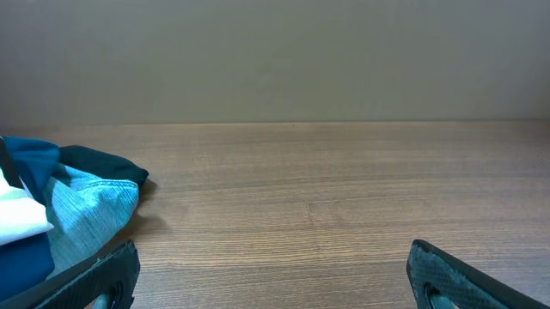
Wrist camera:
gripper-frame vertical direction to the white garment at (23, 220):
down
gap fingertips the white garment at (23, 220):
8.0 inches
